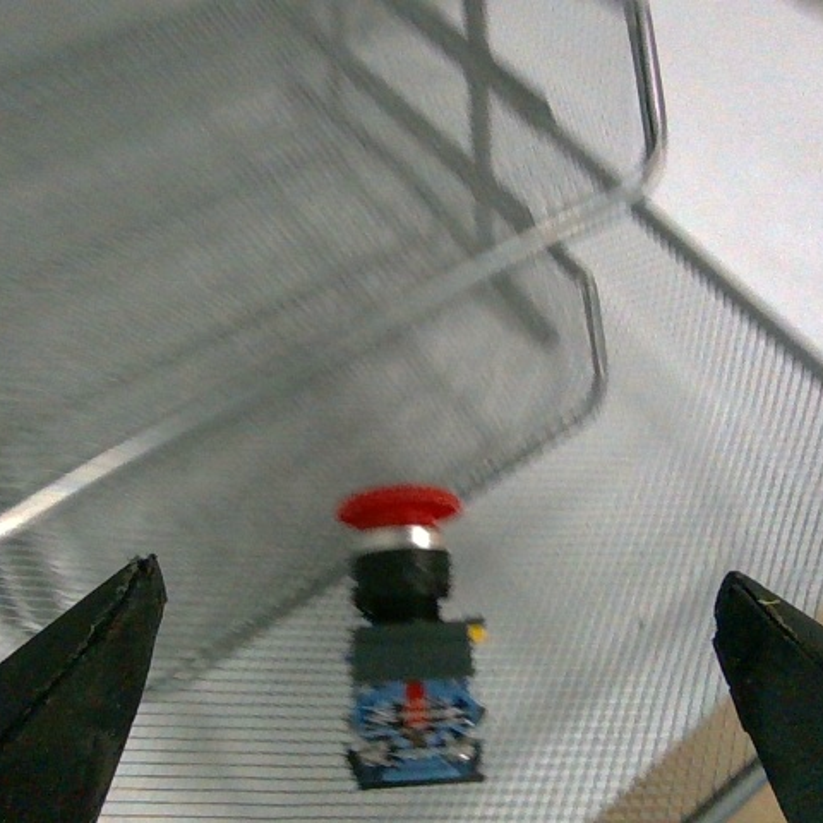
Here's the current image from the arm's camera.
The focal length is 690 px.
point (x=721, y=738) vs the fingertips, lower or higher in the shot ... lower
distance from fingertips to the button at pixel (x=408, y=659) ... 3.3 inches
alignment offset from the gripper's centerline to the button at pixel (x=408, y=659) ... 0.1 inches right; 2.8 inches down
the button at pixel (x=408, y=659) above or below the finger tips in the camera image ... below
